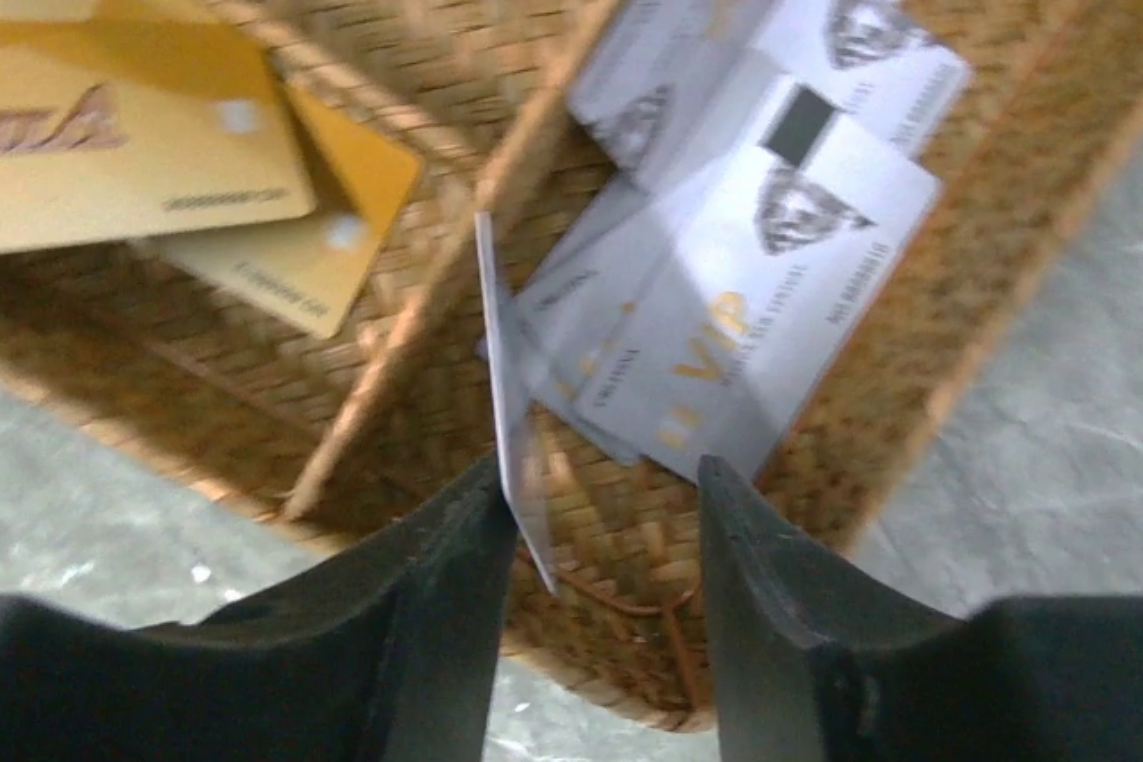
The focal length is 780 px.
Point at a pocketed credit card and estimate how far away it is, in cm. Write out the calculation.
Location: (770, 276)
Edges: (649, 456), (864, 130)
Size in the image = sqrt((864 - 649)^2 + (456 - 130)^2) = 391 px
True size: about 10.4 cm
Distance = focal length * true size / size in the image = 780 * 10.4 / 391 = 20.7 cm
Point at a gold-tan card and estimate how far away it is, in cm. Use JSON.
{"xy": [97, 129], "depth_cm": 16.7}
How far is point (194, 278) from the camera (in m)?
0.200
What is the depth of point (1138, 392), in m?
0.230
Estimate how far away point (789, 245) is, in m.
0.207
